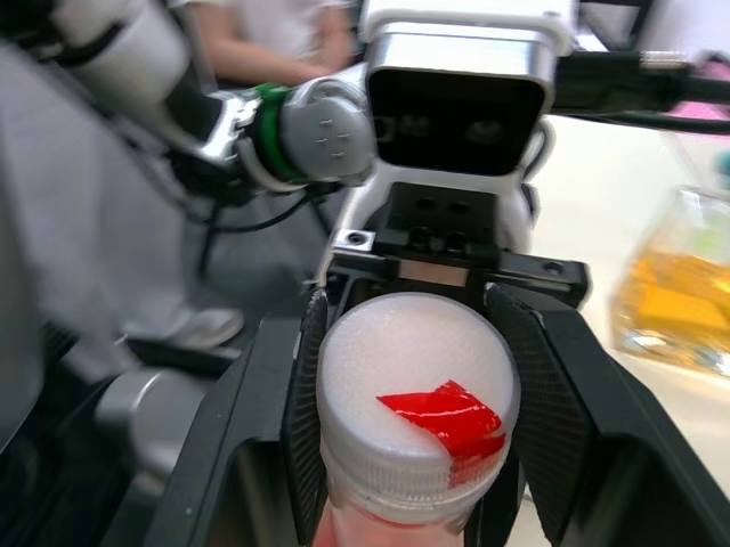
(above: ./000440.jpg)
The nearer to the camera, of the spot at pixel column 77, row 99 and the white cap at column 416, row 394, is the white cap at column 416, row 394.
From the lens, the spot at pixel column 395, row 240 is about twelve centimetres away.
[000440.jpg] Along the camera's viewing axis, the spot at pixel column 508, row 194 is fourteen centimetres out.
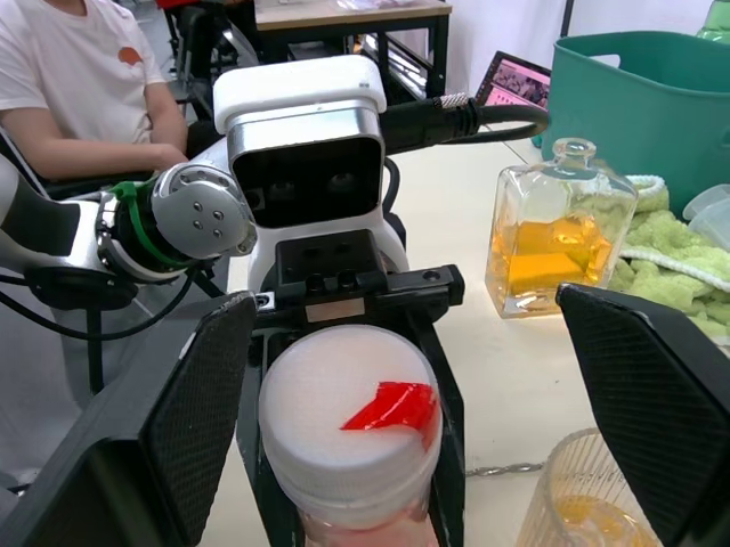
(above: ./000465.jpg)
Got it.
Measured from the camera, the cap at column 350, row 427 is nine centimetres away.
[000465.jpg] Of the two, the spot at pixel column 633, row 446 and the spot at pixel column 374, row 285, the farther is the spot at pixel column 374, row 285.
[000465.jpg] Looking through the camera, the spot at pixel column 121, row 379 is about six centimetres away.
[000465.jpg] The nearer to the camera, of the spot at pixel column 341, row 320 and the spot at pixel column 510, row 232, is the spot at pixel column 341, row 320.
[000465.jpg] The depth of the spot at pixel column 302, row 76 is twelve centimetres.
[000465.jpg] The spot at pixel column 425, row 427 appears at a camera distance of nine centimetres.
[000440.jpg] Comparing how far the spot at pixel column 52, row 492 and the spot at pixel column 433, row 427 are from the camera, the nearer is the spot at pixel column 433, row 427.
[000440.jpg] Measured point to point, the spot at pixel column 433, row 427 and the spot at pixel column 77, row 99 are twenty-eight centimetres apart.
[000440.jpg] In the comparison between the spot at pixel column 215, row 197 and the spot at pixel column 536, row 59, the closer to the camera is the spot at pixel column 536, row 59.
